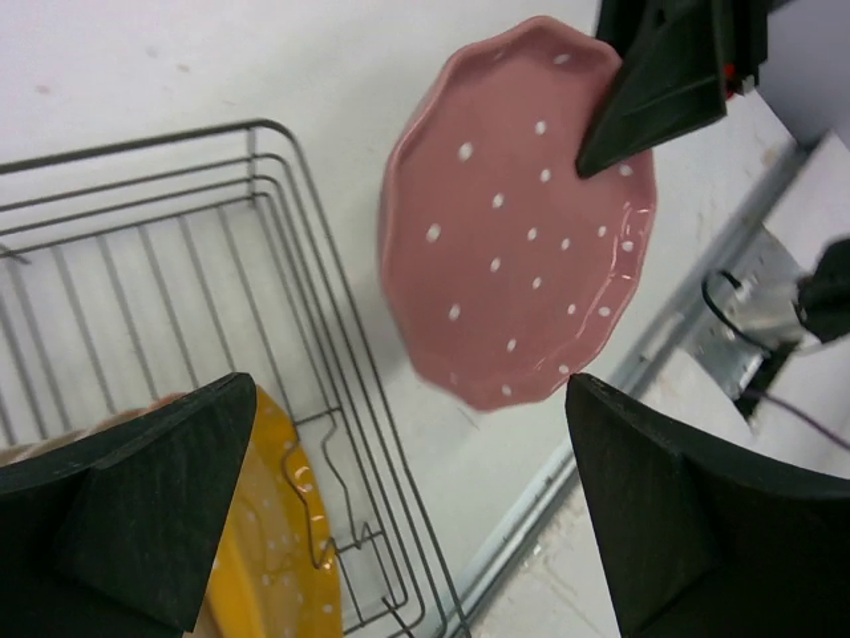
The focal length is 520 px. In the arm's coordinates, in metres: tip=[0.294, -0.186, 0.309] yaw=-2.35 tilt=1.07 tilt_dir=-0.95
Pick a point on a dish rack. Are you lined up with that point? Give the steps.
Dish rack: at (181, 273)
Going straight down, the gripper lands at: (313, 402)
Offset right in the image ~ -0.110 m
Offset up in the image ~ 0.103 m
Image right, in the arm's axes = (cos(yaw), sin(yaw)) = (cos(-2.35), sin(-2.35)) = (-0.703, -0.711)
Image up, in the arm's axes = (-sin(yaw), cos(yaw)) = (0.711, -0.703)
Move = offset right * image right + offset up * image up = -0.110 * (-0.703, -0.711) + 0.103 * (0.711, -0.703) = (0.151, 0.006) m
Goal = tip + move = (0.294, -0.186) + (0.151, 0.006) = (0.445, -0.180) m
Length of the move = sqrt(0.151**2 + 0.006**2) = 0.151 m
Lined up (within 0.02 m)? 0.151 >= 0.02, so no
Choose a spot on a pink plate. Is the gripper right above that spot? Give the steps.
Pink plate: at (511, 258)
Going straight down, the gripper lands at: (313, 402)
Offset right in the image ~ 0.082 m
Offset up in the image ~ 0.072 m
Image right, in the arm's axes = (cos(yaw), sin(yaw)) = (cos(-2.35), sin(-2.35)) = (-0.703, -0.711)
Image up, in the arm's axes = (-sin(yaw), cos(yaw)) = (0.711, -0.703)
Move = offset right * image right + offset up * image up = 0.082 * (-0.703, -0.711) + 0.072 * (0.711, -0.703) = (-0.006, -0.109) m
Goal = tip + move = (0.294, -0.186) + (-0.006, -0.109) = (0.288, -0.295) m
Length of the move = sqrt((-0.006)**2 + (-0.109)**2) = 0.109 m
Lined up (within 0.02 m)? 0.109 >= 0.02, so no
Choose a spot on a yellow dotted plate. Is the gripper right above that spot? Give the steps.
Yellow dotted plate: at (267, 590)
Going straight down, the gripper lands at: (313, 402)
Offset right in the image ~ -0.035 m
Offset up in the image ~ -0.098 m
Image right, in the arm's axes = (cos(yaw), sin(yaw)) = (cos(-2.35), sin(-2.35)) = (-0.703, -0.711)
Image up, in the arm's axes = (-sin(yaw), cos(yaw)) = (0.711, -0.703)
Move = offset right * image right + offset up * image up = -0.035 * (-0.703, -0.711) + (-0.098) * (0.711, -0.703) = (-0.045, 0.094) m
Goal = tip + move = (0.294, -0.186) + (-0.045, 0.094) = (0.249, -0.092) m
Length of the move = sqrt((-0.045)**2 + 0.094**2) = 0.104 m
Lined up (within 0.02 m)? 0.104 >= 0.02, so no
